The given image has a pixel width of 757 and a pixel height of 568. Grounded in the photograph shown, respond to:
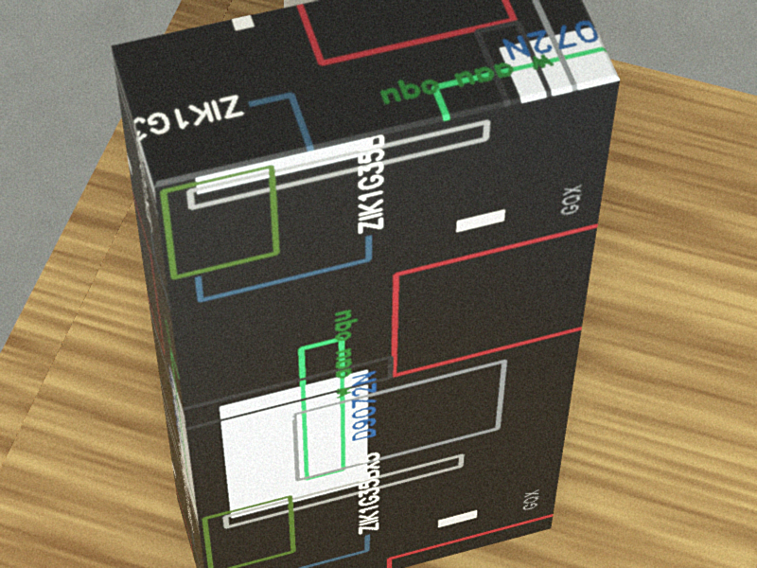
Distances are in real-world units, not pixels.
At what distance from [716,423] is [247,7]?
0.21 metres

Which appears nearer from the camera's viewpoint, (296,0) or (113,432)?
(296,0)

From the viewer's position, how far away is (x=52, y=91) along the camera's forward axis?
7.498 feet

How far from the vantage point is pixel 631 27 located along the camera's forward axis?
2342mm

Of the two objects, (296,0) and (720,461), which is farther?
(720,461)

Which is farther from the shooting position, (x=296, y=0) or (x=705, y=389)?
(x=705, y=389)

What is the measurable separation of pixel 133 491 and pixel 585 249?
0.575 ft

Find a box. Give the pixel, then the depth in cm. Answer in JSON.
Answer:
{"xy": [367, 269], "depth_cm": 45.8}

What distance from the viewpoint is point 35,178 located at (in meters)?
2.22

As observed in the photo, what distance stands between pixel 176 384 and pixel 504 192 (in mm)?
90

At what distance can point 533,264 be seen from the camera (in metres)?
0.48

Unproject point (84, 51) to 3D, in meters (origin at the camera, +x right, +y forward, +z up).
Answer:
(-0.319, 2.317, 0.252)

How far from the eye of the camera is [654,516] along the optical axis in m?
0.59

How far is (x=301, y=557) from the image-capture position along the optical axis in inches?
21.90

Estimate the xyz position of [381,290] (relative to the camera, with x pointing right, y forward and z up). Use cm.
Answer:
(0.1, 46.6, -0.1)

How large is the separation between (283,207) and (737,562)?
0.693ft

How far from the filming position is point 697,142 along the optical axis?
0.66 meters

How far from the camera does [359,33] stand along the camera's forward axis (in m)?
0.43
